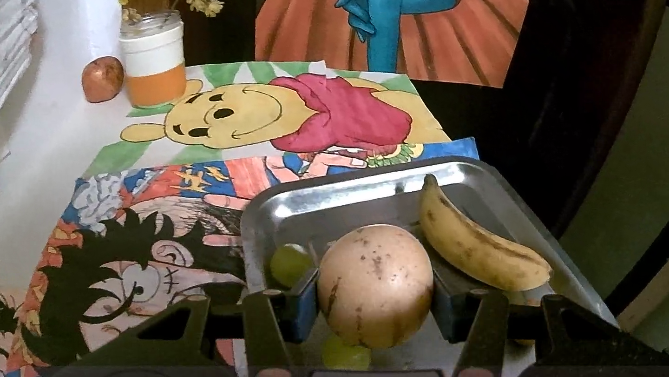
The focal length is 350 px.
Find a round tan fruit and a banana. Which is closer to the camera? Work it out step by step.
Round tan fruit: pixel (376, 285), depth: about 12.0 cm
Banana: pixel (478, 243), depth: about 20.5 cm
Comparison: 12.0 < 20.5
Closer to the camera: round tan fruit
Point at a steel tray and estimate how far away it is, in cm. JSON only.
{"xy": [353, 191], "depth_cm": 26.2}
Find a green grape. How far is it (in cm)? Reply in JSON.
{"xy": [289, 264], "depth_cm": 19.3}
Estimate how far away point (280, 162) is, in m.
0.276
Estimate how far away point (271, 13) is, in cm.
60.4
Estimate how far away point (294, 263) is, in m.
0.193
